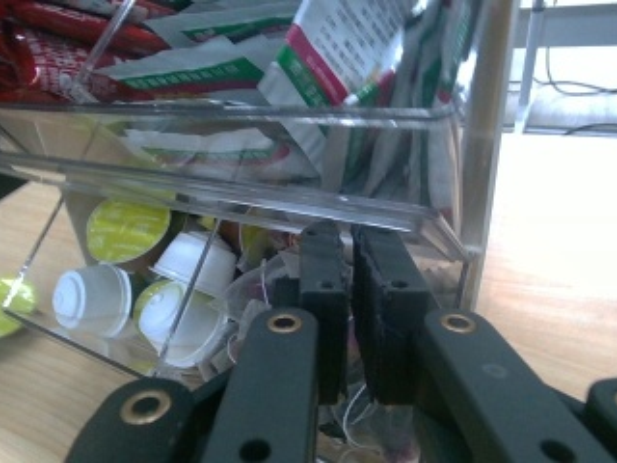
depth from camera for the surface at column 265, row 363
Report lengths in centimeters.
6.1
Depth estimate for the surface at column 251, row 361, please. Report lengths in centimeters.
6.1
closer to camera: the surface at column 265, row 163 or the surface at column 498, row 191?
surface at column 265, row 163
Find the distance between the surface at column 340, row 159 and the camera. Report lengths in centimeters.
14.9
